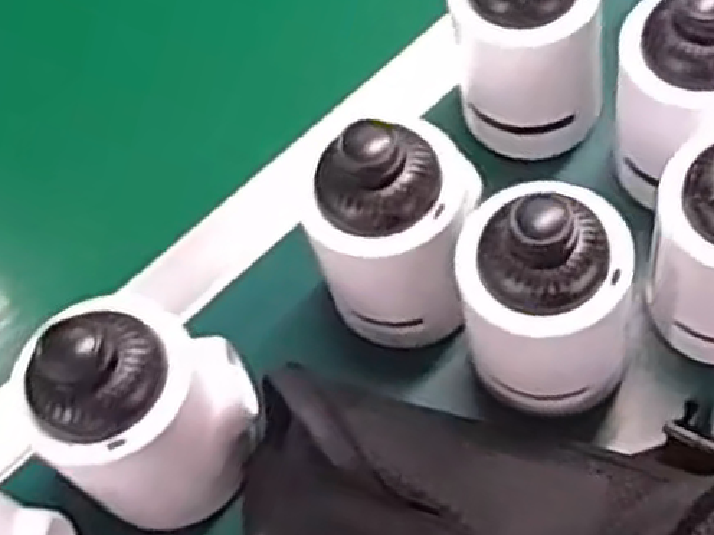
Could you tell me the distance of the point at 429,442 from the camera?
46.2 cm

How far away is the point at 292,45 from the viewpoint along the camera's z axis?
3.687ft

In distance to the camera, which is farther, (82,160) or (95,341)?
(82,160)

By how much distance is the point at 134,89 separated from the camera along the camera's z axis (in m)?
1.046

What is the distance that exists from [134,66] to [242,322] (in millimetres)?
555

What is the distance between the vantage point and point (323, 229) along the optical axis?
1.568ft

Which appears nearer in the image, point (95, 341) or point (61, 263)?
point (95, 341)

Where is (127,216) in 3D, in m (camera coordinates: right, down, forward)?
(-0.218, -0.048, 1.079)

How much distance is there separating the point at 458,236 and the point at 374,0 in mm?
726

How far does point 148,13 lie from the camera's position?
1029 mm

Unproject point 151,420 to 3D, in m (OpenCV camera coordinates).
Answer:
(-0.081, 0.062, 0.444)

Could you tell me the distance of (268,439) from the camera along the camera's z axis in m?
0.516

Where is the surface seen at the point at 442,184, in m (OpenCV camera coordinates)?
(0.038, -0.037, 0.473)

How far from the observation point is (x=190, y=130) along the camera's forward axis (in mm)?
1099

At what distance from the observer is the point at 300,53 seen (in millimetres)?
1130

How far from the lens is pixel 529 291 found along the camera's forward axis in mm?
433

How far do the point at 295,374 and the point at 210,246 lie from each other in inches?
5.32

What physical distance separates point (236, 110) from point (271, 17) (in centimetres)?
9.9

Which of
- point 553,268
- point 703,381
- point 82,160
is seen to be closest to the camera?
point 553,268

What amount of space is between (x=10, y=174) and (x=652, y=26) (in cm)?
64.8

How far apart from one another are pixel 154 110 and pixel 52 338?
0.657 m

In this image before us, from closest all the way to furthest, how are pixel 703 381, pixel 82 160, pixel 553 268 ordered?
pixel 553 268 < pixel 703 381 < pixel 82 160

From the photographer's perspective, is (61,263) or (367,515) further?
(61,263)
